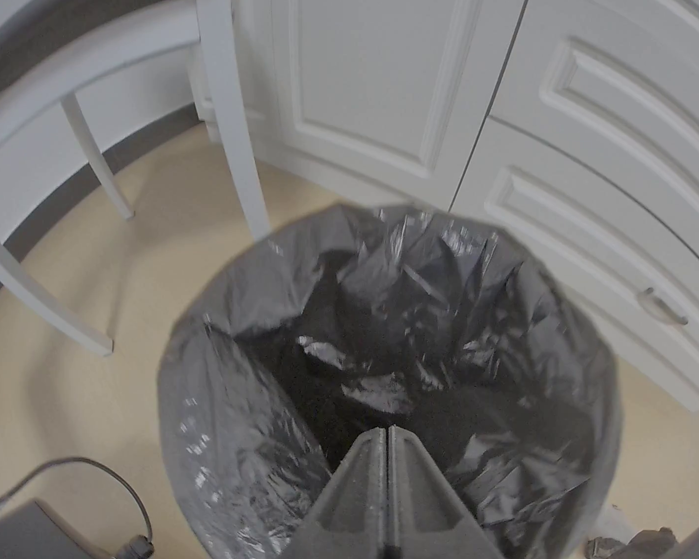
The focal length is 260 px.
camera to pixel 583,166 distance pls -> About 9.0 inches.
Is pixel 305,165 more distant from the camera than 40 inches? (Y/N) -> N.
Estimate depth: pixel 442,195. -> About 15.8 inches.
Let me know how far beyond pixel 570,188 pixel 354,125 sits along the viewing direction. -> About 6.2 inches.
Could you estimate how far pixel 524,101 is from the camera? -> About 9.1 inches.
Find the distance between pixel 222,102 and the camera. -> About 7.3 inches.
